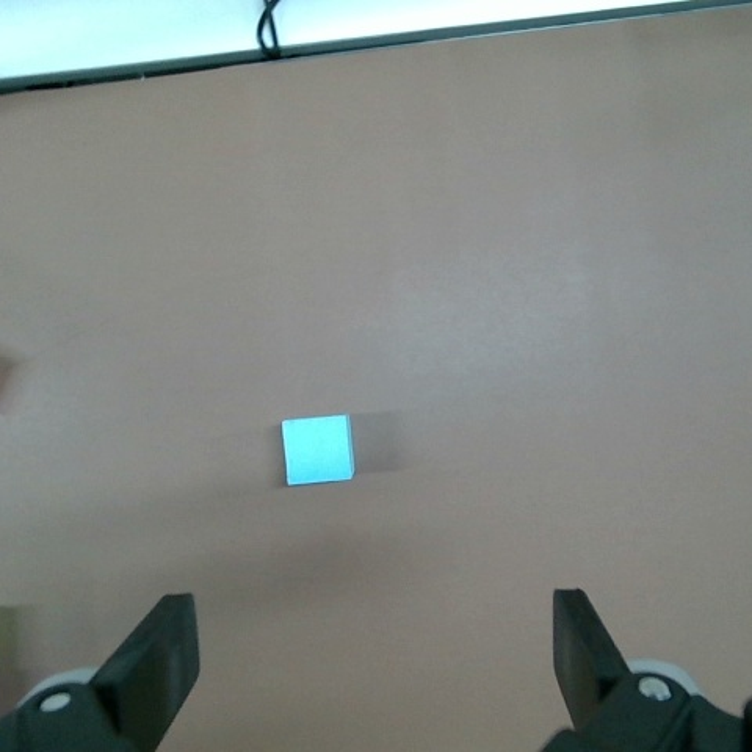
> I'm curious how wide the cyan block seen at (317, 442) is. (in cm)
~5.9 cm.
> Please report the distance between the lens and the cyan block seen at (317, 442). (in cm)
~55.2 cm.
